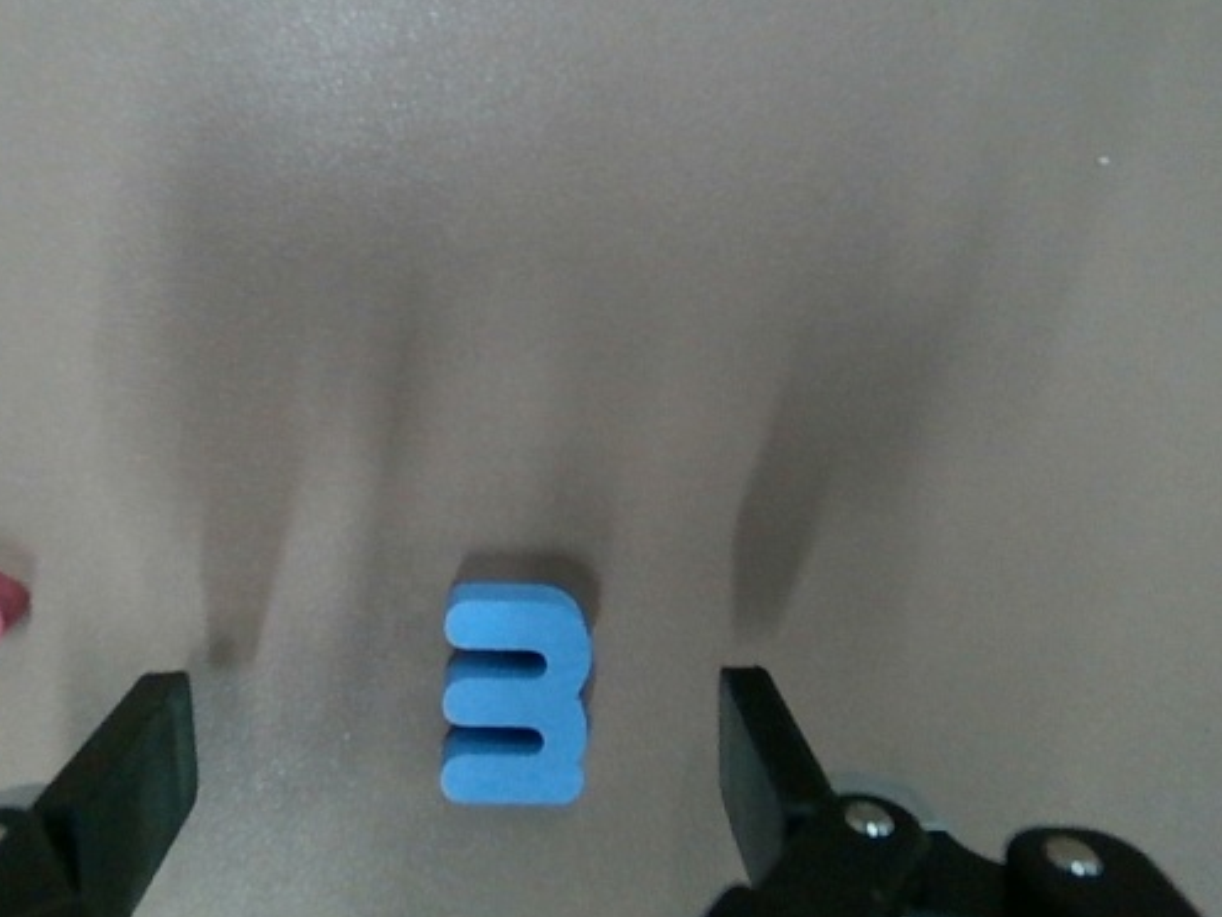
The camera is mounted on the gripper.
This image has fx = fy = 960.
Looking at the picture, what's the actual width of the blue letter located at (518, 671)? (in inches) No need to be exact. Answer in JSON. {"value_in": 1}
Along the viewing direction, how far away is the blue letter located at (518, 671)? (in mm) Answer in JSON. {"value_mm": 162}
